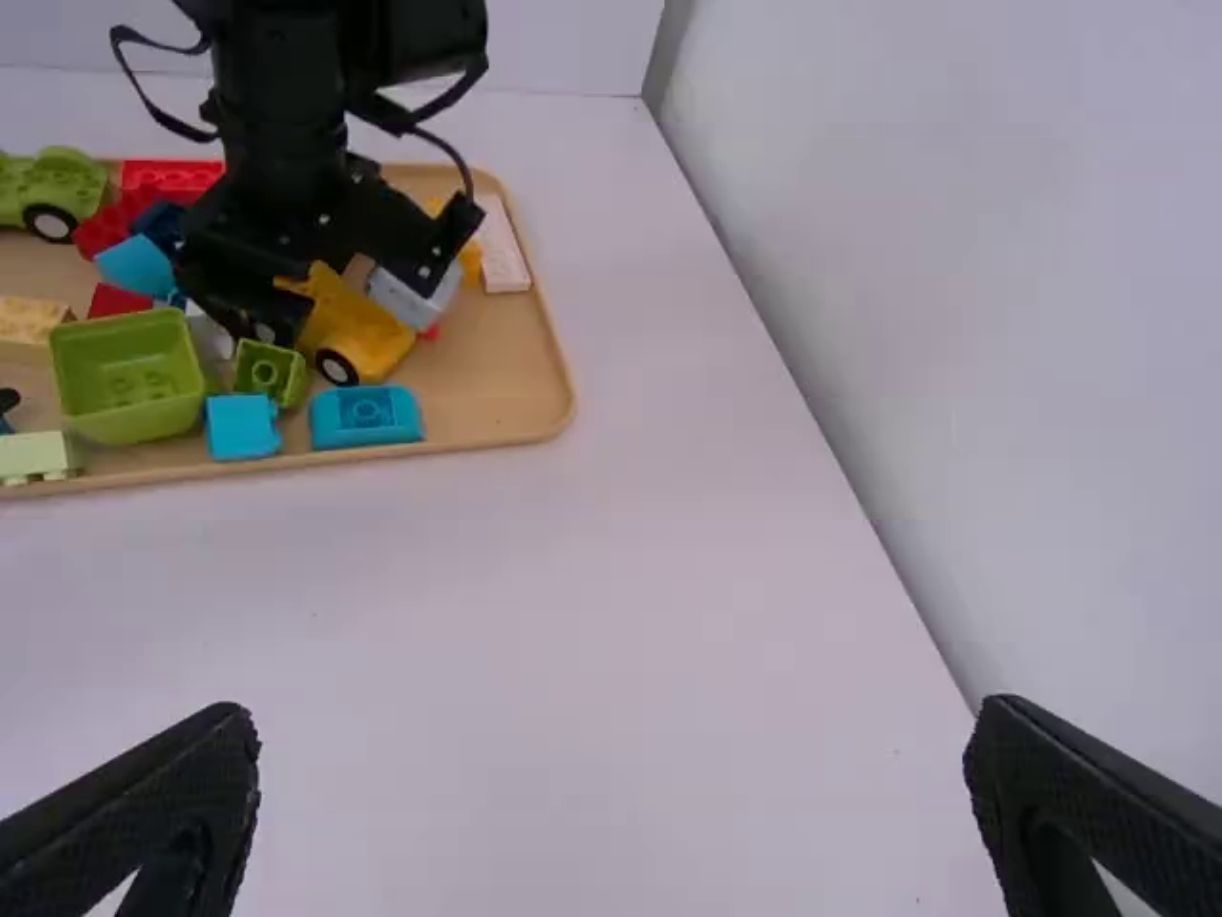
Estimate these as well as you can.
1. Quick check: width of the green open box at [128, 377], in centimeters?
7.1 cm.
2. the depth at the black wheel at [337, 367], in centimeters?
44.8 cm.
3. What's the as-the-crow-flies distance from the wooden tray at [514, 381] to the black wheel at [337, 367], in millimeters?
111 mm.
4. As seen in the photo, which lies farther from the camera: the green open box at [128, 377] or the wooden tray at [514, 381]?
The wooden tray.
